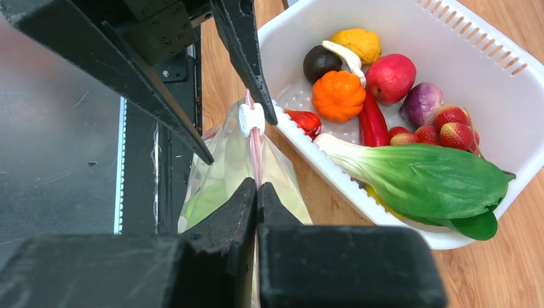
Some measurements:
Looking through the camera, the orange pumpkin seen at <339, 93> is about 40.3cm away.
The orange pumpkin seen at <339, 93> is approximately 7.8cm in width.
